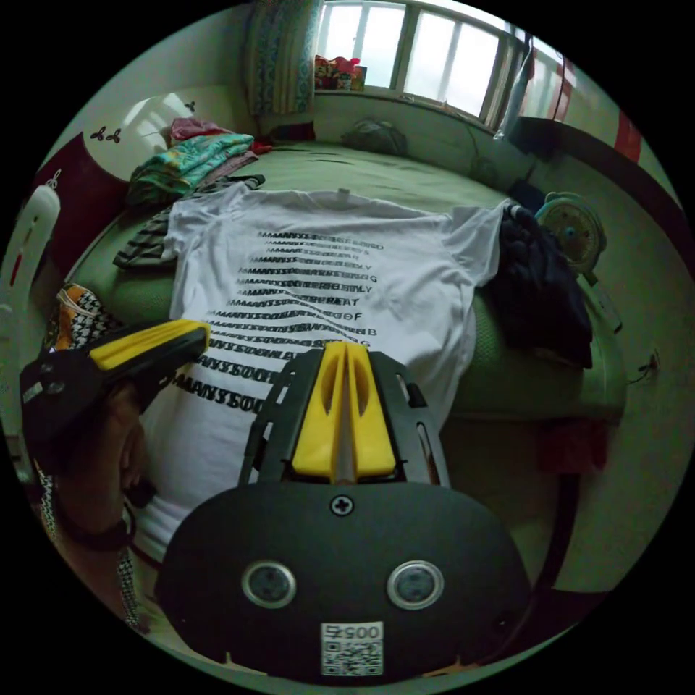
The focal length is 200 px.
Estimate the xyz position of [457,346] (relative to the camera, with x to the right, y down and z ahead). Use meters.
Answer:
(0.171, -0.012, 0.295)

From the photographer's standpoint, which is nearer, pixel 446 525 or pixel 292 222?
pixel 446 525

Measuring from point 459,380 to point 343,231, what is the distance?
385mm

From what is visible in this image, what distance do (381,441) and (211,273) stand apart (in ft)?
1.43

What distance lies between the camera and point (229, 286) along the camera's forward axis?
0.33m

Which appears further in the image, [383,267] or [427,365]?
[383,267]

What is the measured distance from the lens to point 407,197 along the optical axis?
53.7cm

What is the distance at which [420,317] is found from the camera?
30.9 centimetres

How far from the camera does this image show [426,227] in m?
0.43

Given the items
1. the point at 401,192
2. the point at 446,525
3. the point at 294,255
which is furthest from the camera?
the point at 401,192

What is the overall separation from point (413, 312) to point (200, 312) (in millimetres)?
367

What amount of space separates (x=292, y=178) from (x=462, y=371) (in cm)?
80.8

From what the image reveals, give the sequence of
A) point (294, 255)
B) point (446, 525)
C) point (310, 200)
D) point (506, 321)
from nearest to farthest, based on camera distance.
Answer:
point (446, 525), point (506, 321), point (294, 255), point (310, 200)

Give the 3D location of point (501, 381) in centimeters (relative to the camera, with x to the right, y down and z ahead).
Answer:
(27.8, 5.0, 31.0)

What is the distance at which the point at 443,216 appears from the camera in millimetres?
455

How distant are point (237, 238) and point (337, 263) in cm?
24.5

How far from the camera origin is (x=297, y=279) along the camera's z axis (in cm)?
33.5

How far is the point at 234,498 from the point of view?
4.4 cm

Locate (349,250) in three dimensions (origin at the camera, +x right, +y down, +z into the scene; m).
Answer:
(0.000, -0.205, 0.377)

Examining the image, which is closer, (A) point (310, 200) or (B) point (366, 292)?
(B) point (366, 292)

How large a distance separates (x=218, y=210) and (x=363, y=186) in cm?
45.8

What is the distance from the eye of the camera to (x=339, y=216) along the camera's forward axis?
0.43m

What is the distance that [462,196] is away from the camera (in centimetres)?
67.8
